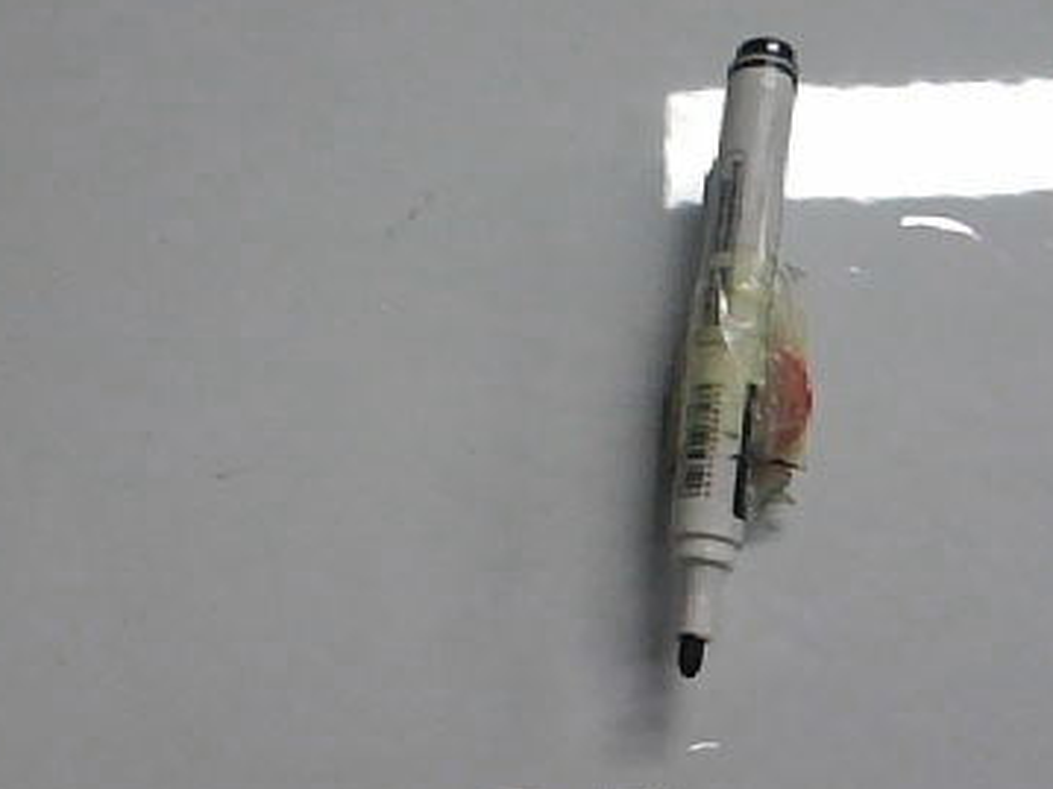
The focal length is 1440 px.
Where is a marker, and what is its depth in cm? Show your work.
Pixel: (723, 359)
Edge pixels: (687, 676), (761, 38)
Size in pixels = sqrt((761 - 687)**2 + (676 - 38)**2) = 642 px
Real size ~ 13.6 cm
Depth = focal length * real size / size in pixels = 1440 * 13.6 / 642 = 30.5 cm
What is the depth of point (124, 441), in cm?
29.9
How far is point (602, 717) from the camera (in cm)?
28.6
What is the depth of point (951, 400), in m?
0.309
